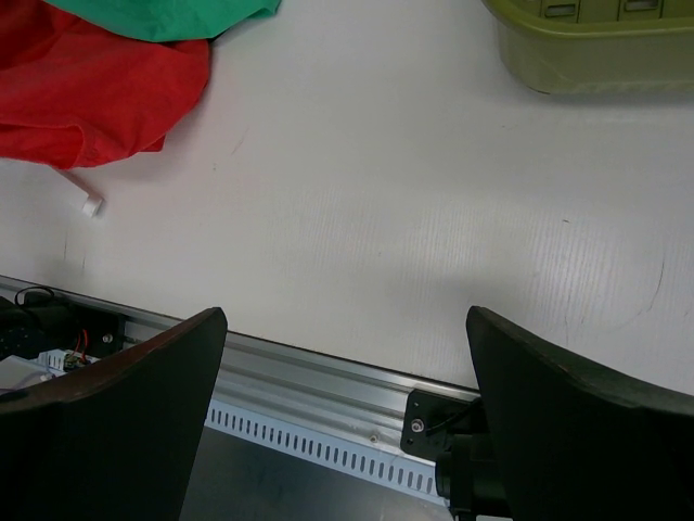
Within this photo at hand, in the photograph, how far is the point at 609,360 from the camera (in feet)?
1.316

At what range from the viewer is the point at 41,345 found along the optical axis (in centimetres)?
55.5

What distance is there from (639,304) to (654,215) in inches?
3.28

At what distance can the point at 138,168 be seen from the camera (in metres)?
0.589

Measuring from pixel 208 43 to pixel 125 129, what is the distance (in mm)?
155

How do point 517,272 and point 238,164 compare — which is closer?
point 517,272

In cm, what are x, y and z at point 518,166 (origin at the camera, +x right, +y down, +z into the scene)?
(17.1, -10.0, 42.3)

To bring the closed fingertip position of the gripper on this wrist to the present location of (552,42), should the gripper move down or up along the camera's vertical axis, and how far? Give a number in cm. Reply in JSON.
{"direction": "up", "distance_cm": 16.6}

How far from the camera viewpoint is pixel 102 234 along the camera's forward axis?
61.6 cm

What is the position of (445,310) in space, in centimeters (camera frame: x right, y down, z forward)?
(10.3, 4.8, 45.1)

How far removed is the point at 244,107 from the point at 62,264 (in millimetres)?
386

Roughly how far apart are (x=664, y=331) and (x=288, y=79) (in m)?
0.476

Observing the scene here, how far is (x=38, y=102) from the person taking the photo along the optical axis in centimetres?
46.3

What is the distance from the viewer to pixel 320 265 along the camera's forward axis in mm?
498

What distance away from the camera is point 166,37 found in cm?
48.3

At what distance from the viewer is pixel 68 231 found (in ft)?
2.097

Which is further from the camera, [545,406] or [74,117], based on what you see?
[74,117]

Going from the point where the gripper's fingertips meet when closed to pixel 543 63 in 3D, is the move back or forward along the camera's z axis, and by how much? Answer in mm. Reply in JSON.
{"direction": "forward", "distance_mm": 180}

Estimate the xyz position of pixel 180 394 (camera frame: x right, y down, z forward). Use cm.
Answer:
(-4.4, 3.4, 11.2)

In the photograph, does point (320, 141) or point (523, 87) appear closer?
point (523, 87)

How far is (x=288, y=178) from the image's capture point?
1.672 ft

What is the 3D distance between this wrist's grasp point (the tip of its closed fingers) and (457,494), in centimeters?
22.0

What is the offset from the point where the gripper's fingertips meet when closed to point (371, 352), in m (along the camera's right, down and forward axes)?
(0.028, 0.080, 0.330)

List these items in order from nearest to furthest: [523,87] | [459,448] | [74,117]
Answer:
[459,448] → [523,87] → [74,117]

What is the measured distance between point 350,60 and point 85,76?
31.0 centimetres

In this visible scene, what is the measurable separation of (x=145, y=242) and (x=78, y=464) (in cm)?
57.4

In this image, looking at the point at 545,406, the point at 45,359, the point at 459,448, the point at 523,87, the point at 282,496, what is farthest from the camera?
the point at 45,359
